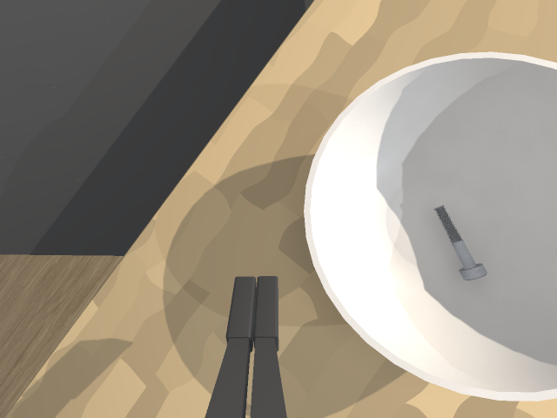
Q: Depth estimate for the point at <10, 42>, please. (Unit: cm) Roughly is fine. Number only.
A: 35
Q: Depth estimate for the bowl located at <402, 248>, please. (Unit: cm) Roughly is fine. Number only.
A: 16
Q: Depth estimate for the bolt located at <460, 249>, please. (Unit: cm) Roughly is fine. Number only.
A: 15
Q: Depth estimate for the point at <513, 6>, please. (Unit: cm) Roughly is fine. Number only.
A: 18
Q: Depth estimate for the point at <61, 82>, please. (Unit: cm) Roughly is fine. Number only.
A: 42
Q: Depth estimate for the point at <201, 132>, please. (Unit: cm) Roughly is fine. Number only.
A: 75
